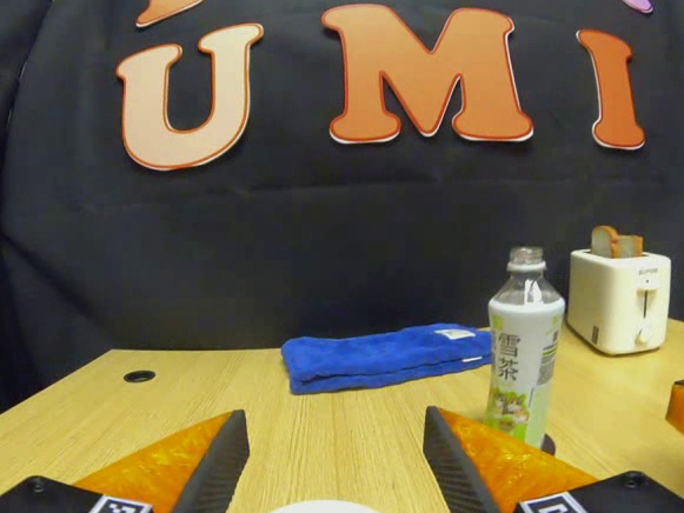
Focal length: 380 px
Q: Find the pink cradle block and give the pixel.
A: not visible
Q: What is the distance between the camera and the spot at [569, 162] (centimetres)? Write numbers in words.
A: sixty-one centimetres
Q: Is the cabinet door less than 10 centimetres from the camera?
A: cabinet door not visible
